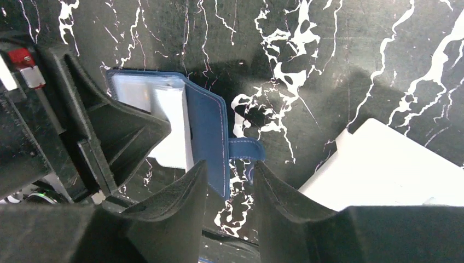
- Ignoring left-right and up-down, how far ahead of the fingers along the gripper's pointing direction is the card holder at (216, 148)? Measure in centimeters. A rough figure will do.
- approximately 4 cm
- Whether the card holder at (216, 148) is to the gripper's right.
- no
